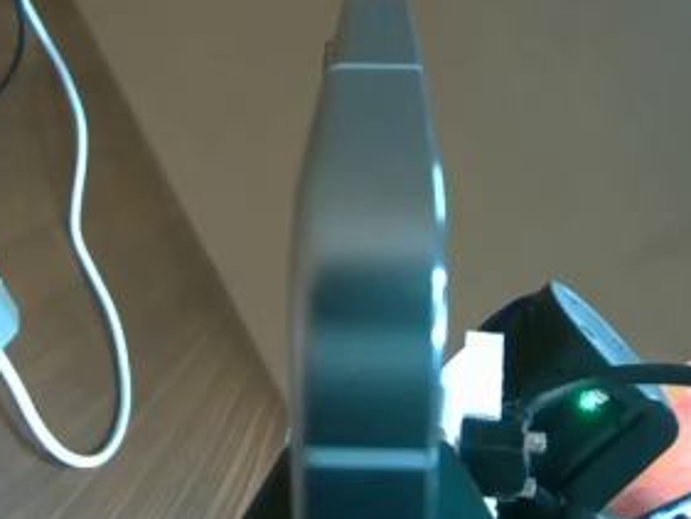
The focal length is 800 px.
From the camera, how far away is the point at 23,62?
707 millimetres

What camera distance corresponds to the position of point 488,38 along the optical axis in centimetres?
78.8

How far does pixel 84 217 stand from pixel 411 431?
68.5cm

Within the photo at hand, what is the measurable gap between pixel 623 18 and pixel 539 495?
0.60 meters

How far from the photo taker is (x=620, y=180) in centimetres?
80.8

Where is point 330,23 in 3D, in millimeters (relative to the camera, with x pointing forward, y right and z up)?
(814, -15, 246)

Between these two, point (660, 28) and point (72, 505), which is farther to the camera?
point (660, 28)

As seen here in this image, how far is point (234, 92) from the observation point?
855 mm

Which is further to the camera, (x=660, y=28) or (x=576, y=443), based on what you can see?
(x=660, y=28)

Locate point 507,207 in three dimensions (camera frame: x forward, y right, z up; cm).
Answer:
(83.7, 17.2, 5.5)

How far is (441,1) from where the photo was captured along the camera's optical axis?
0.79 meters

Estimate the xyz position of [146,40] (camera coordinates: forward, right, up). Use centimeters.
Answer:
(85.4, -21.5, 23.8)

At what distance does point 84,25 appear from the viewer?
0.85 m

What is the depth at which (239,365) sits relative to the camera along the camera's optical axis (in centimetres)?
87.3

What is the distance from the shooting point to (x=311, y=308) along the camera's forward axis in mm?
58

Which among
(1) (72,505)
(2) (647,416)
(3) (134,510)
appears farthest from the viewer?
(3) (134,510)

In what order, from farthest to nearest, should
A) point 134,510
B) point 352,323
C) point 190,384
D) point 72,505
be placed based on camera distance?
1. point 190,384
2. point 134,510
3. point 72,505
4. point 352,323

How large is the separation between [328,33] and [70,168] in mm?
296

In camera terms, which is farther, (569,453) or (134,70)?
(134,70)

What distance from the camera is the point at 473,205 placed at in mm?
842

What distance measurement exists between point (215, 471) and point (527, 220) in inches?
15.73

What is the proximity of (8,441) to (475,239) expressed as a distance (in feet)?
1.67

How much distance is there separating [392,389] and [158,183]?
2.765ft
